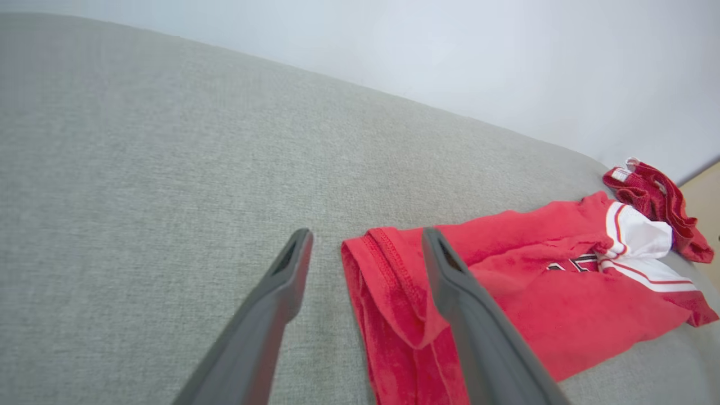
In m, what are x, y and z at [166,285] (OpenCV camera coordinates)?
(-0.098, 0.048, 0.141)

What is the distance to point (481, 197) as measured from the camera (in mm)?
271

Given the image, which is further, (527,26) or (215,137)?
(527,26)

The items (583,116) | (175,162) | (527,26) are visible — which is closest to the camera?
(175,162)

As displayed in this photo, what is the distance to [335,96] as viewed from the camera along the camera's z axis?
31.6 cm

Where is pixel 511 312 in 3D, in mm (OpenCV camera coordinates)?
(109, 85, 193)

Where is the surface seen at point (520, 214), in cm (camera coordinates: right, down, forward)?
(14.9, 2.0, 25.2)

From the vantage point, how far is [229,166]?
0.652 feet

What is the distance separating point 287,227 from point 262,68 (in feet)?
0.71

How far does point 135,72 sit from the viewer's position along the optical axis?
242 mm

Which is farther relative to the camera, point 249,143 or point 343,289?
point 249,143

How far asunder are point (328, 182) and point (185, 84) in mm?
164

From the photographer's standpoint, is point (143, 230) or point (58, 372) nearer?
point (58, 372)

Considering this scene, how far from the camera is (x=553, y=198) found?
322 millimetres

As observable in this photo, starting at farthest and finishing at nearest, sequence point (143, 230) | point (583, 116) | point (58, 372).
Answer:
point (583, 116) > point (143, 230) > point (58, 372)

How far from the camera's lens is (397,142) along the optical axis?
28.9cm

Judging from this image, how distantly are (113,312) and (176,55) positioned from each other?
0.26 m

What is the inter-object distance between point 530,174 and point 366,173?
236 mm

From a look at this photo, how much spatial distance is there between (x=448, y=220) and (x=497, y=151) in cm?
18.0

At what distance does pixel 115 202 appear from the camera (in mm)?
158

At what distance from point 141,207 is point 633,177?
0.62 m

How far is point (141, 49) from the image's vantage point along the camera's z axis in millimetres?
273

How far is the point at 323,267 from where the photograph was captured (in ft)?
0.56
